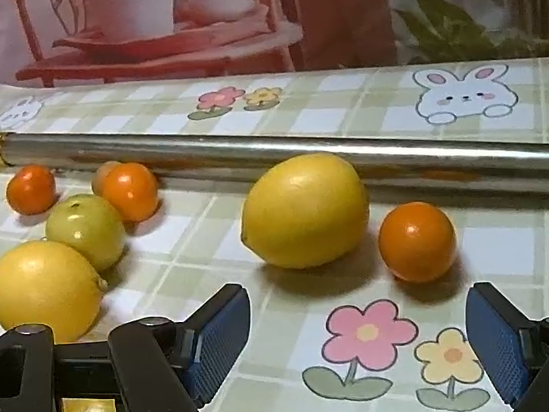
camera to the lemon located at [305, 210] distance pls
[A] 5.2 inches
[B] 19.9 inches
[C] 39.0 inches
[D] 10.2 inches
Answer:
[D] 10.2 inches
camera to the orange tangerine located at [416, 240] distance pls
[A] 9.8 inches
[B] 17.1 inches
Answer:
[A] 9.8 inches
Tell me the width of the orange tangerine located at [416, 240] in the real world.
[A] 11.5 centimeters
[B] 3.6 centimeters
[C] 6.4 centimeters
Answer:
[B] 3.6 centimeters
